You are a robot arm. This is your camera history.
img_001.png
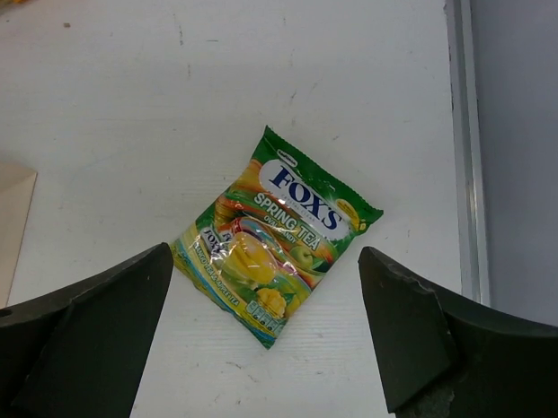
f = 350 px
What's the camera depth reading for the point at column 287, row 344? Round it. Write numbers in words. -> thirty-four centimetres
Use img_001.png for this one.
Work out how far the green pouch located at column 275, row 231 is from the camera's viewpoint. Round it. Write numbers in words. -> thirty-two centimetres
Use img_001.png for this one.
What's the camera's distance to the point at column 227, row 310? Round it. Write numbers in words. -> thirty-three centimetres
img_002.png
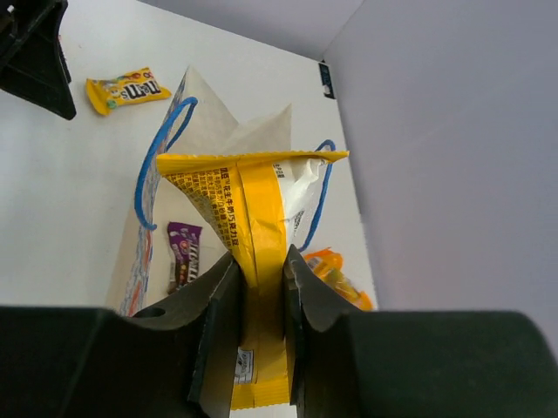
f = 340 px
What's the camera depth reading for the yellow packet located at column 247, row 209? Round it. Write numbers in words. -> twelve centimetres
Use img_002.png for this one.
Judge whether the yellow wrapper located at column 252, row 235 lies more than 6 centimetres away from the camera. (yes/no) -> yes
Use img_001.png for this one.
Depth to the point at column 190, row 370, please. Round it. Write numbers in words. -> thirty-four centimetres
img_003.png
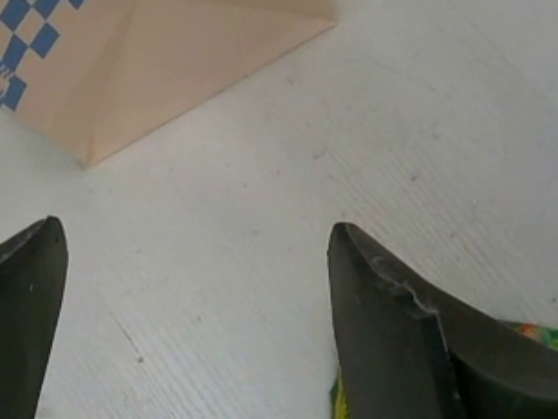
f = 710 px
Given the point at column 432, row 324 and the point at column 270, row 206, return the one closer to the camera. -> the point at column 432, row 324
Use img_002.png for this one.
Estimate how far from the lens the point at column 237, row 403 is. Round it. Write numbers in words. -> fourteen centimetres
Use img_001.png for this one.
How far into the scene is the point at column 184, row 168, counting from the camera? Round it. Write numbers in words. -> thirty-five centimetres
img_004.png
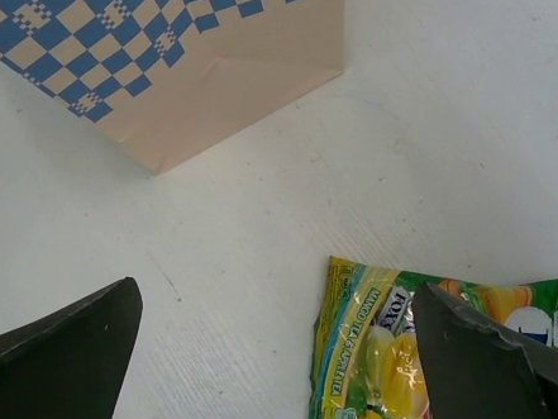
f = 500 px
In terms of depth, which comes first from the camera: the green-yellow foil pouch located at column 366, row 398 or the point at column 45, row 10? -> the point at column 45, row 10
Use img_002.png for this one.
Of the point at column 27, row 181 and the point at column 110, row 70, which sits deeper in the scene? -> the point at column 110, row 70
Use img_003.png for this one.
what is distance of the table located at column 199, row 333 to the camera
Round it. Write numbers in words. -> thirty-four centimetres
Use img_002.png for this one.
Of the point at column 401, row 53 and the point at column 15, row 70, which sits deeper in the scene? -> the point at column 401, row 53
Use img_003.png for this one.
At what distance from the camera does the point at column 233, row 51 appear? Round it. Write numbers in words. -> thirty-six centimetres
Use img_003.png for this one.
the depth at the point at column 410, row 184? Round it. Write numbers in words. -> thirty-four centimetres
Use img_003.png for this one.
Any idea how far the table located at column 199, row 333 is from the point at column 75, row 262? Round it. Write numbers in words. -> seven centimetres
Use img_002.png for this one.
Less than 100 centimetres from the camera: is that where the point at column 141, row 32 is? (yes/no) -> yes
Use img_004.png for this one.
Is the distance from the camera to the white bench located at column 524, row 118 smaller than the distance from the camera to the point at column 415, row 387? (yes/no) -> no
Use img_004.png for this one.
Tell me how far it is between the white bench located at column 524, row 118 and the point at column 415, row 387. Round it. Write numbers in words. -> twenty centimetres
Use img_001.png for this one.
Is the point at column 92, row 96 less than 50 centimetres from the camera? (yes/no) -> yes
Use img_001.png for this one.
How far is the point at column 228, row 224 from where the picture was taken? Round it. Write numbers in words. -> thirty-two centimetres
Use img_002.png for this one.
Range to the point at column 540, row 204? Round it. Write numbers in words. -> forty-six centimetres
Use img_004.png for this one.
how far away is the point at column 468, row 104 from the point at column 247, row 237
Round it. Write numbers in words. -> eighteen centimetres
